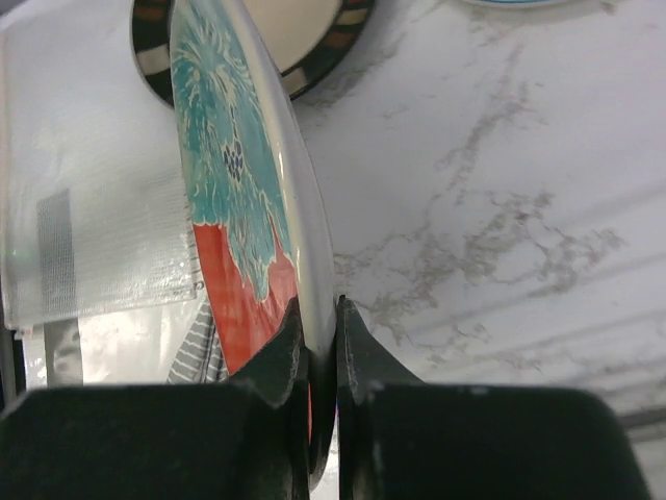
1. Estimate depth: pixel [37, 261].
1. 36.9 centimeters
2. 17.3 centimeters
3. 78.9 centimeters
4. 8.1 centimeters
1. 36.9 centimeters
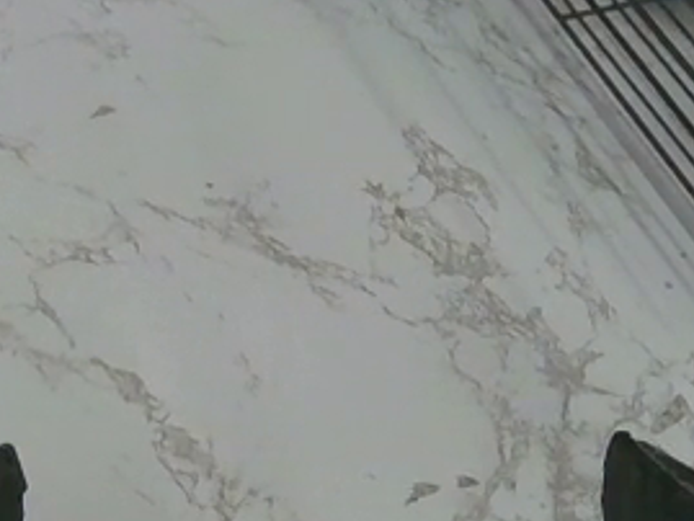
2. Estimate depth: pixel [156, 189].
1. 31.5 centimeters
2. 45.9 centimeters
2. 45.9 centimeters
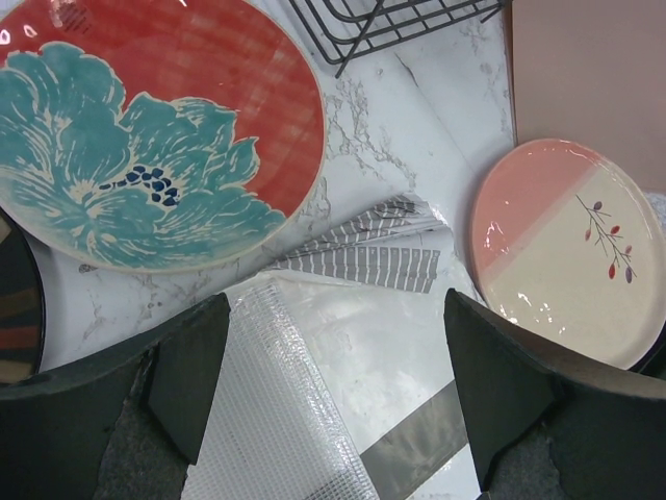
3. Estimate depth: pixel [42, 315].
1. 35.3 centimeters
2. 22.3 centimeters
2. 22.3 centimeters
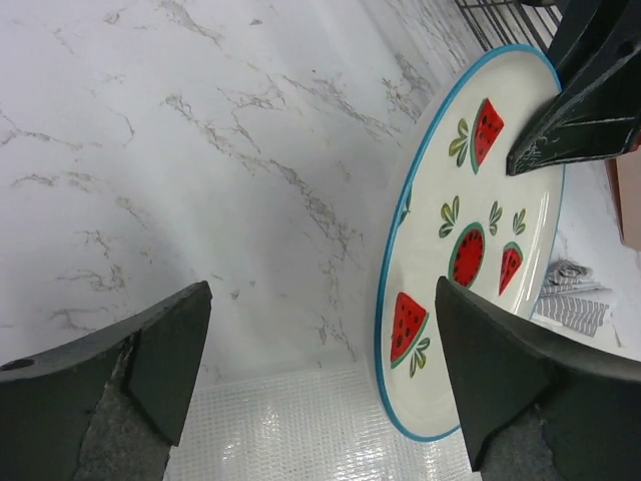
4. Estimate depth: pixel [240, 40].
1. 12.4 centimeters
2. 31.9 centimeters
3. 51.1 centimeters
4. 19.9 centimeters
2. 31.9 centimeters
